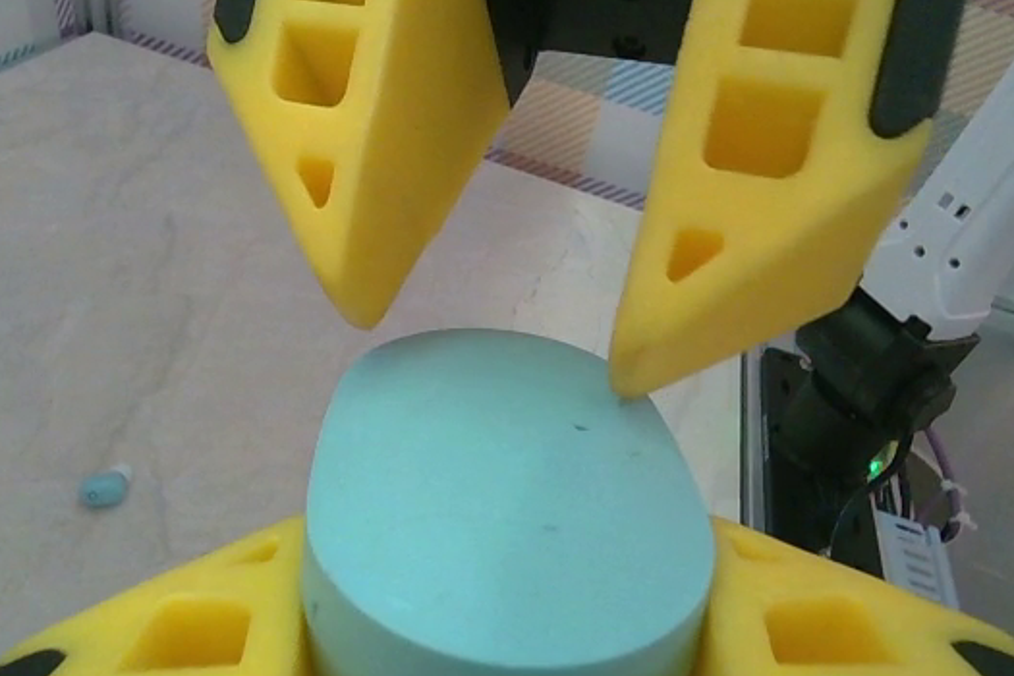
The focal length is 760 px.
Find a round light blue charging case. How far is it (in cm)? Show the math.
Position in the image: (510, 557)
Edges: (306, 535), (711, 535)
Apparent span = 711 − 306 = 405 px
True span ≈ 3.7 cm
Distance = focal length × true span / apparent span = 760 × 3.7 / 405 = 6.9 cm
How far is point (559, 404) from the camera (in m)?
0.085
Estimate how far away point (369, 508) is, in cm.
6.9
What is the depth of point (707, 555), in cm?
6.9
